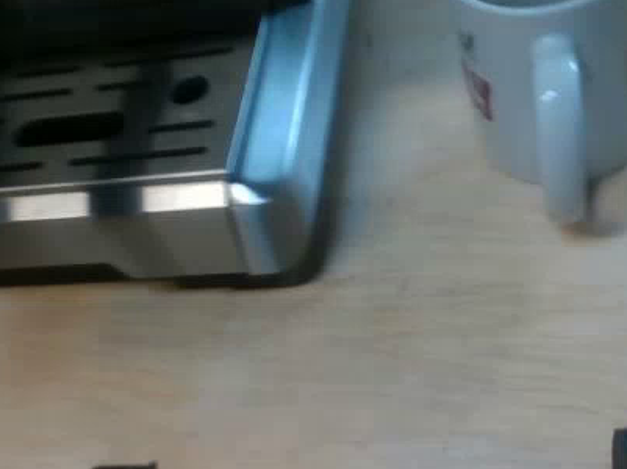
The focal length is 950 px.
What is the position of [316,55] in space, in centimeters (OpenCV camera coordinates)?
(0.2, -8.3, 45.3)

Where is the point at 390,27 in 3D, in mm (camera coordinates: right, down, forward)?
(42, -112, 529)

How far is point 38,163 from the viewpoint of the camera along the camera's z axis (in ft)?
1.456

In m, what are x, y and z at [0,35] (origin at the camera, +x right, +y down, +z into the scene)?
(-0.161, -0.102, 0.515)

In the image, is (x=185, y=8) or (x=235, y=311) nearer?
(x=235, y=311)

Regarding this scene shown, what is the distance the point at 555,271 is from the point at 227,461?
6.21 inches

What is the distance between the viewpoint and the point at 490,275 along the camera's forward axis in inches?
15.97

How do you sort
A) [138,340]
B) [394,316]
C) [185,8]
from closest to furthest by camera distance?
1. [394,316]
2. [138,340]
3. [185,8]

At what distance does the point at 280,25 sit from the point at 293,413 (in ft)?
0.612

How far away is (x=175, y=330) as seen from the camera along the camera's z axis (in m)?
0.435

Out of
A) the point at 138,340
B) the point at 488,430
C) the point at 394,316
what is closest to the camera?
the point at 488,430

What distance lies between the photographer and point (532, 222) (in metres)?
0.417

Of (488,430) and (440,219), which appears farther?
(440,219)

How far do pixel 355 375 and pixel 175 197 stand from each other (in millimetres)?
106

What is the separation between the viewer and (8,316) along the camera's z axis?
469 mm

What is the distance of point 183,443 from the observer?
39.5cm

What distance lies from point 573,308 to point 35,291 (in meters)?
0.257

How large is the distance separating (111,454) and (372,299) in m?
0.128

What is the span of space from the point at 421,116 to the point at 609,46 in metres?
0.127

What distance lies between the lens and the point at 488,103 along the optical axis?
1.335 feet

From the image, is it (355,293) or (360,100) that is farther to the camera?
(360,100)

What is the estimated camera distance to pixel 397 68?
0.505m

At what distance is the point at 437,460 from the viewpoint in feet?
1.174
